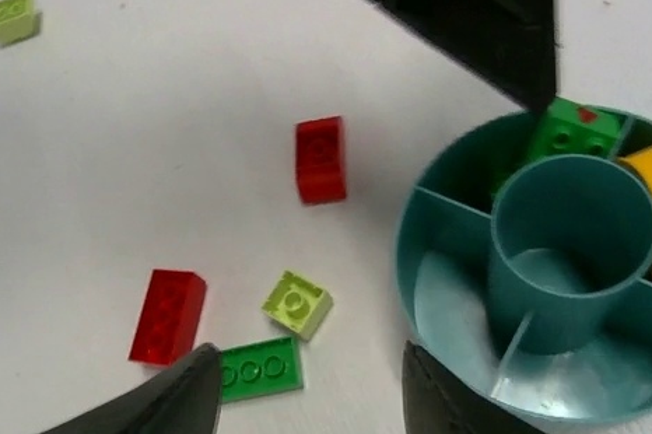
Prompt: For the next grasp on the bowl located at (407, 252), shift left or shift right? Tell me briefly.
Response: To grasp the bowl located at (407, 252), the jaws have to slide right.

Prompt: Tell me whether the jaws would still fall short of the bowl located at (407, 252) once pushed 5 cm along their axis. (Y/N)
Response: Y

